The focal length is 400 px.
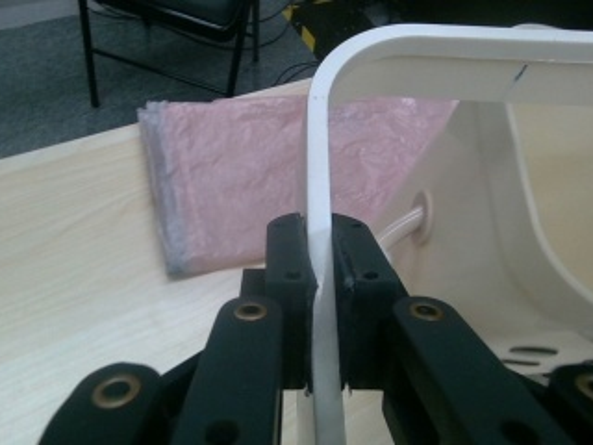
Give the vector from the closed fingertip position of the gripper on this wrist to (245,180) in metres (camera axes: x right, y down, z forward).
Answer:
(-0.066, -0.058, 0.375)

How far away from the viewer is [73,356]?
14.37 inches

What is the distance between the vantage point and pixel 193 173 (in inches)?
18.27

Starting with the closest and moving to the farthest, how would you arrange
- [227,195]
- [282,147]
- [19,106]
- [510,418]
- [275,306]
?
[510,418] < [275,306] < [227,195] < [282,147] < [19,106]

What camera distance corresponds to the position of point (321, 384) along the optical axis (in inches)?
3.24

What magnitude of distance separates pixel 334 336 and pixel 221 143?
1.463 ft

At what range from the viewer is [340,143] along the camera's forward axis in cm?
55.3

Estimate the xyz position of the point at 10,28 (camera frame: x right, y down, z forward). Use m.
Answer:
(-0.981, -0.664, 1.314)

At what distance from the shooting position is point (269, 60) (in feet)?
4.984

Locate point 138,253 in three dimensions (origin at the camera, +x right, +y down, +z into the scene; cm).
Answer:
(-17.0, 3.3, 42.2)

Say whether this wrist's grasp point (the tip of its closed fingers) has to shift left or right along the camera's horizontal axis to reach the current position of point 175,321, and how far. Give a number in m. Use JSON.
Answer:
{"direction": "left", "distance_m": 0.127}

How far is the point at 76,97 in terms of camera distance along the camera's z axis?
125.5cm

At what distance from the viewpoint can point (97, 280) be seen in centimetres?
40.0

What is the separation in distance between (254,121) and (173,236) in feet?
0.671

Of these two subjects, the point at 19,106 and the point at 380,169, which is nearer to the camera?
the point at 380,169

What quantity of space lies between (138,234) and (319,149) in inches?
14.63

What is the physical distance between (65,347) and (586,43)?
0.431 metres

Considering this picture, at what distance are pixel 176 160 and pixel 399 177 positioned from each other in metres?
0.291

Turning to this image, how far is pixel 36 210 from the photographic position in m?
0.416

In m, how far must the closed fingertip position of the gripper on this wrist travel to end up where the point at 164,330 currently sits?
0.328

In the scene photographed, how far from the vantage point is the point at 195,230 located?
1.408 ft

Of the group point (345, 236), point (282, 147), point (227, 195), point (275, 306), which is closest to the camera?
point (275, 306)

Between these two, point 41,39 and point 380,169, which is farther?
point 41,39

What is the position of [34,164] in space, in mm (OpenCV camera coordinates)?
(-298, -66, 438)

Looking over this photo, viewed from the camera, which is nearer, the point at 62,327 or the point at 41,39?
the point at 62,327

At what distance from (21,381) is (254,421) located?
401 mm

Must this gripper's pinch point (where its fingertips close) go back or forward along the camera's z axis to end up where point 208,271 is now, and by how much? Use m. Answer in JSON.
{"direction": "forward", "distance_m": 0.319}
